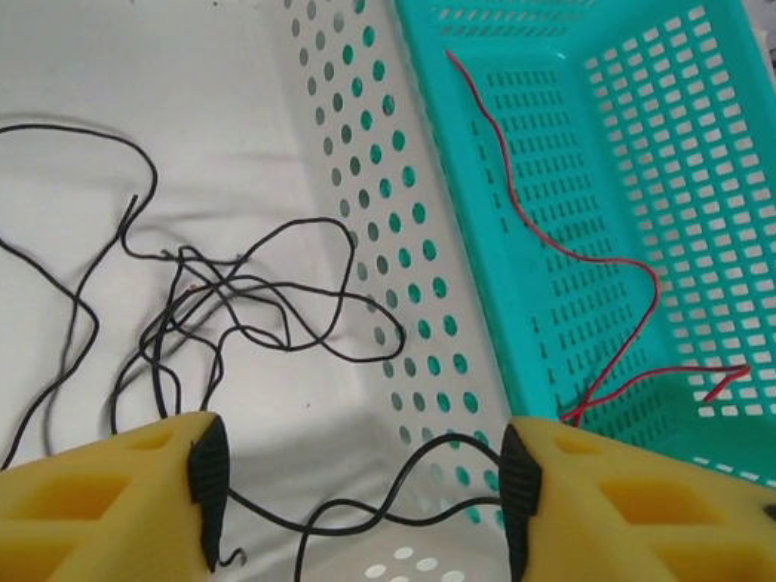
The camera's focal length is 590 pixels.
The white basket seen at [325, 63] lies roughly 8 inches from the fingertips.
